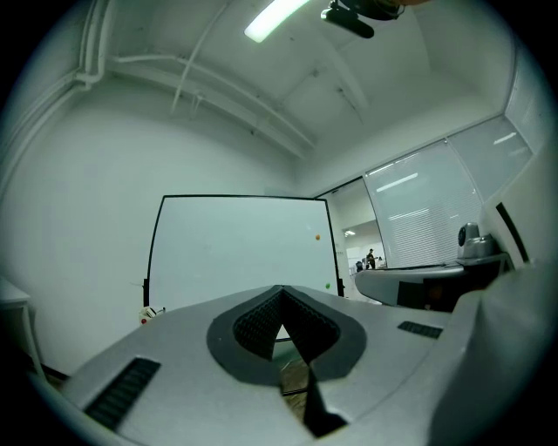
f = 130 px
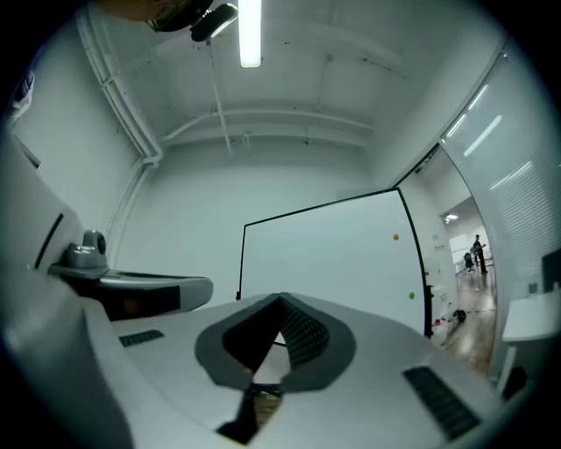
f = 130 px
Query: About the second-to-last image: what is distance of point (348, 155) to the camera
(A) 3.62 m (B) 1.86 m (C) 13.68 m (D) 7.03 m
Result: B
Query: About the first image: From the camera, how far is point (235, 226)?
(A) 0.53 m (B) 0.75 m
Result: B
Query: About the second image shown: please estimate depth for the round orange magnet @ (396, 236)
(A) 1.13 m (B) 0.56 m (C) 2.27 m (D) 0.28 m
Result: B
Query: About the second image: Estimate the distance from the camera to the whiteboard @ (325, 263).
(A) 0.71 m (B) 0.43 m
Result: A
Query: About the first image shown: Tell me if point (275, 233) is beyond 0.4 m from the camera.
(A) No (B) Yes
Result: B
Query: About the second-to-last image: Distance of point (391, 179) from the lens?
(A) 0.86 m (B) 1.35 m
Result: B
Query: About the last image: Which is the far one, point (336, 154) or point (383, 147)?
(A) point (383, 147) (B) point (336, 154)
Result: B
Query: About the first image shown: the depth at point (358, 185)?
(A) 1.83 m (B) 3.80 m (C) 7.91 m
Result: A
